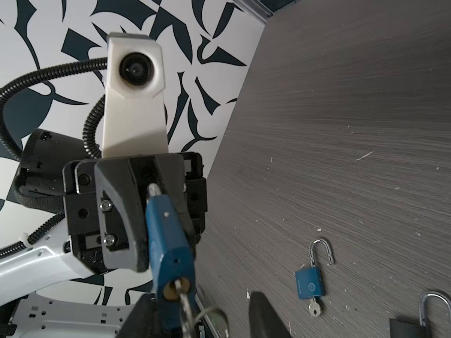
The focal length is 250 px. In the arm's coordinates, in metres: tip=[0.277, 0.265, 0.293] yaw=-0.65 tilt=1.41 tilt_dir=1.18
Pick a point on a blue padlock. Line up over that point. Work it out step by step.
Blue padlock: pixel (170, 246)
Spot straight below the gripper: (199, 305)
Error right in the image ≈ 0.008 m, ignoring height (the point only appears left of the landing spot because of the viewpoint)
Error up in the image ≈ 0.014 m
Image right, in the arm's axes = (cos(yaw), sin(yaw)) = (cos(-0.65), sin(-0.65)) = (0.796, -0.605)
Image up, in the arm's axes = (-sin(yaw), cos(yaw)) = (0.605, 0.796)
Move = error right × image right + error up × image up = 0.008 × (0.796, -0.605) + 0.014 × (0.605, 0.796) = (0.015, 0.006) m
Goal = tip + move = (0.277, 0.265) + (0.015, 0.006) = (0.292, 0.271) m
Distance to move = √(0.015² + 0.006²) = 0.016 m
Lined up before moving (within 0.02 m)? 0.016 < 0.02, so yes
